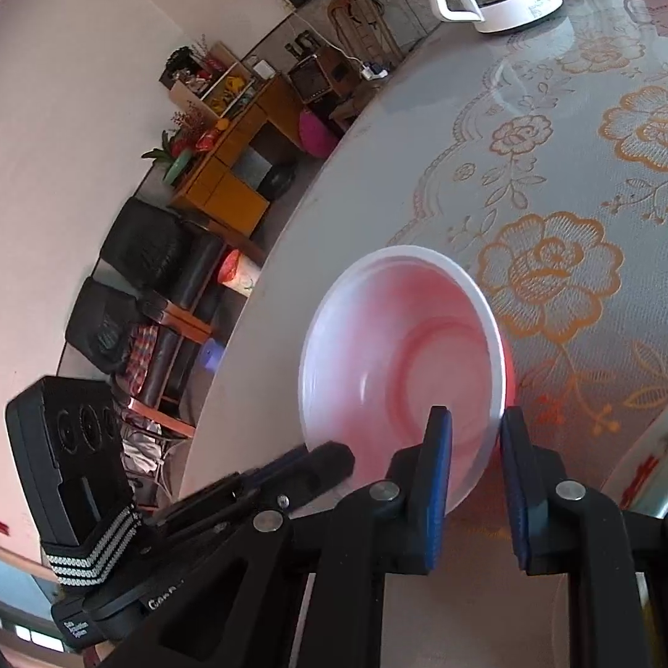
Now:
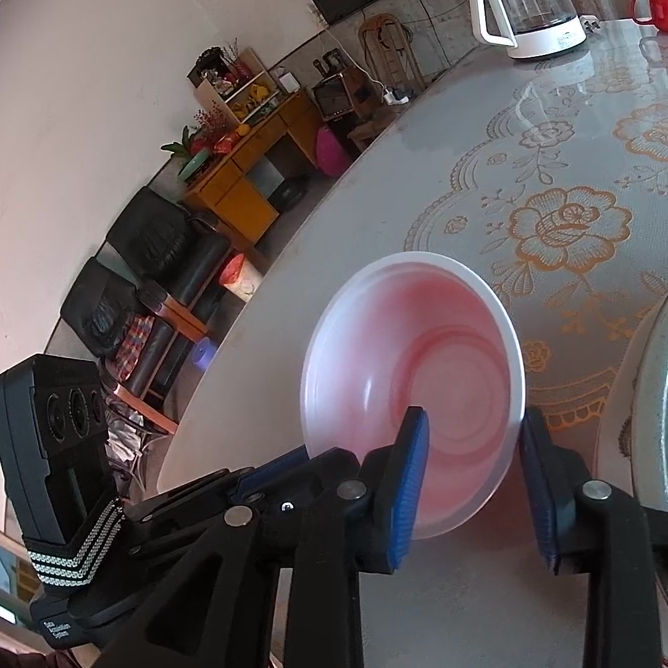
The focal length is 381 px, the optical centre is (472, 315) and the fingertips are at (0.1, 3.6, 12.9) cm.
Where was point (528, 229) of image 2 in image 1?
[499, 277]
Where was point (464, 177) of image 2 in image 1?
[428, 199]
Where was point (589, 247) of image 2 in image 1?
[571, 304]
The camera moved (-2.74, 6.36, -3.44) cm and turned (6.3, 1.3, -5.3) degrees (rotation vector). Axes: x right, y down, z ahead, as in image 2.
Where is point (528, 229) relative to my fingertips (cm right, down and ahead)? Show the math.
In image 1: (499, 277)
Lens distortion: small
Without the rotation = (499, 277) rotated by (-6.3, -1.3, 5.3) degrees = (492, 321)
Shift in y = 321 − 229 = 92 px
Pixels from centre = 321 − 315 = 6 px
Depth = (focal length × move down − pixels from centre × move ahead) / shift = (381 × 6.36 − 6 × (-3.44)) / 92 = (2423.16 − (-20.64)) / 92 = 2443.8 / 92 = 26.6 cm
Right of the camera ≈ 4.0 cm
Down from the camera ≈ -6.1 cm
Offset = (right, down, depth) − fingertips = (4.0, -6.1, 26.6) − (0.1, 3.6, 12.9) = (3.9, -9.7, 13.7) cm
Between the fingers? no
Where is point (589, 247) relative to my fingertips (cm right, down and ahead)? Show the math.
In image 1: (571, 304)
Lens distortion: small
Without the rotation = (571, 304) rotated by (-6.3, -1.3, 5.3) degrees = (561, 355)
Shift in y = 355 − 247 = 108 px
Pixels from centre = 355 − 315 = 40 px
Depth = (focal length × move down − pixels from centre × move ahead) / shift = (381 × 6.36 − 40 × (-3.44)) / 108 = (2423.16 − (-137.6)) / 108 = 2560.76 / 108 = 23.7 cm
Right of the camera ≈ 7.6 cm
Down from the camera ≈ -4.4 cm
Offset = (right, down, depth) − fingertips = (7.6, -4.4, 23.7) − (0.1, 3.6, 12.9) = (7.5, -8.0, 10.8) cm
Between the fingers? no
